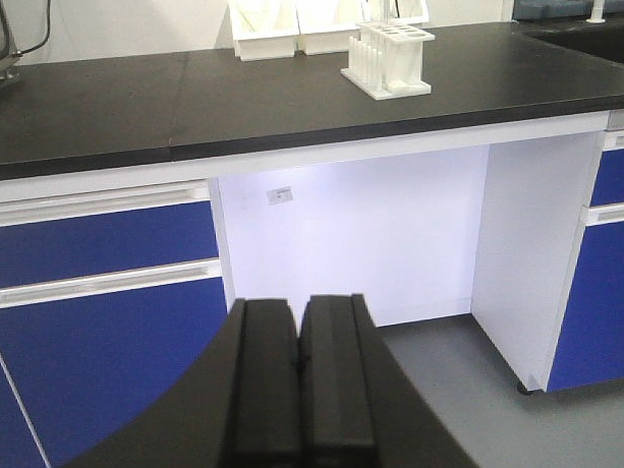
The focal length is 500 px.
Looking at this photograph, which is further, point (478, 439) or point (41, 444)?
point (478, 439)

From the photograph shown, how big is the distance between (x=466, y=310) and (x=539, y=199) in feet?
1.707

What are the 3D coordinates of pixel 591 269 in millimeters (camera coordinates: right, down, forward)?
(541, 67, 995)

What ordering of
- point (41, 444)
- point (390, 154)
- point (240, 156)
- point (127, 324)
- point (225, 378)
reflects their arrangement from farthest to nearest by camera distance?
point (41, 444), point (127, 324), point (390, 154), point (240, 156), point (225, 378)

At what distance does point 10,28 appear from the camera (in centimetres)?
122.8

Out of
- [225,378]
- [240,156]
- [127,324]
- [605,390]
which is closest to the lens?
[225,378]

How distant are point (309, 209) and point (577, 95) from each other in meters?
0.627

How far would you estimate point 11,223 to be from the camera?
73.6 cm

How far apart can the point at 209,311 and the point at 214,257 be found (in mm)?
108

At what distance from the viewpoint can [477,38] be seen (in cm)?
124.7

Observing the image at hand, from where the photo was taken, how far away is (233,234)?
1.233m

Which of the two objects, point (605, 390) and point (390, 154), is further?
point (605, 390)

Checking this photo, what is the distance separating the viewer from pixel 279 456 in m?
0.074

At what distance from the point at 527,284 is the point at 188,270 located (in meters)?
0.774

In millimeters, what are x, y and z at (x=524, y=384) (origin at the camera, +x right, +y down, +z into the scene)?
(513, 362, 1252)

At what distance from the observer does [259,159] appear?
2.429ft

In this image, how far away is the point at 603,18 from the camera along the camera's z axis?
1352mm

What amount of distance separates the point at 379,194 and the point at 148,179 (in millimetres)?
659

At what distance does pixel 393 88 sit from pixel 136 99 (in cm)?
48.1

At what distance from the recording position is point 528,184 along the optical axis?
1.090 metres

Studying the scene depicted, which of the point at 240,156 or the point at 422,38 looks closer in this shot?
the point at 240,156

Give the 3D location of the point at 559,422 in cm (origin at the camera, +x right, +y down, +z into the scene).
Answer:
(55.6, 42.5, 117.4)

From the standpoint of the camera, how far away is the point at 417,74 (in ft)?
2.883
